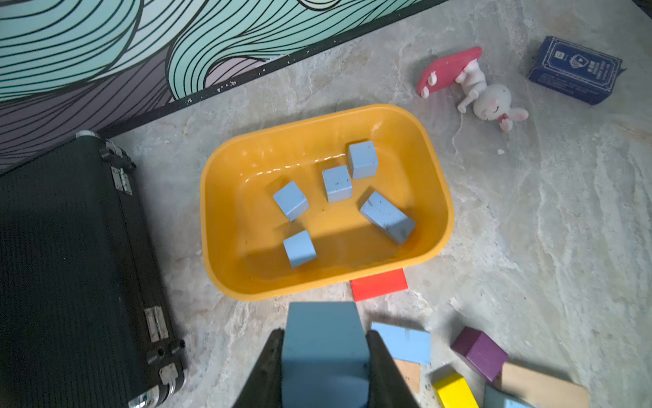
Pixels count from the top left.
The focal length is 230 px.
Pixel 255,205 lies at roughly 11.8 inches from the camera.
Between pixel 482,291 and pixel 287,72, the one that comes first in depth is pixel 482,291.
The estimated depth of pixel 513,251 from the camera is 10.5 inches.
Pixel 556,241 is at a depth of 10.4 inches.
